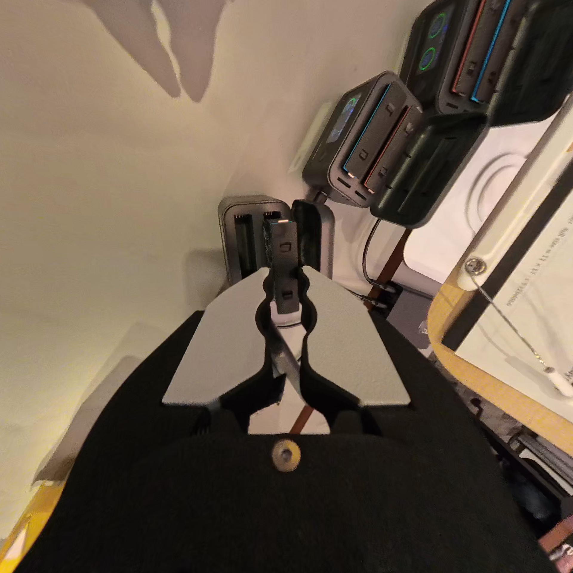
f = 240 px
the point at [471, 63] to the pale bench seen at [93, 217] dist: 11 in
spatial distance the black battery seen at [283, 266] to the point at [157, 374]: 3 in
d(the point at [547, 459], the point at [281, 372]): 174 in
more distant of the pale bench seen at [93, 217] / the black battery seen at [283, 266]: The pale bench
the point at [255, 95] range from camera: 7 in
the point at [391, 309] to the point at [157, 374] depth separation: 8 in
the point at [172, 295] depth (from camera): 8 in
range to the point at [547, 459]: 109 in
